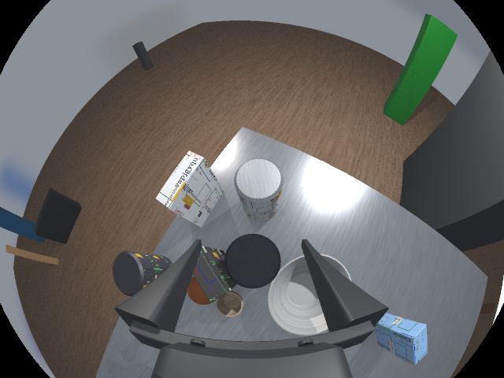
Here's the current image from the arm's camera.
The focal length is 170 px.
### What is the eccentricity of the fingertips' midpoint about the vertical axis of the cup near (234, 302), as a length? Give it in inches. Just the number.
4.1

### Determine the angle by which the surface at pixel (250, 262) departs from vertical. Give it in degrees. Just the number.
90

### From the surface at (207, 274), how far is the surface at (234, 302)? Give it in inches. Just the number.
5.7

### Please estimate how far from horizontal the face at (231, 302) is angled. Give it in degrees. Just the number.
1

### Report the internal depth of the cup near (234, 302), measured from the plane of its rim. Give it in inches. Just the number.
1.1

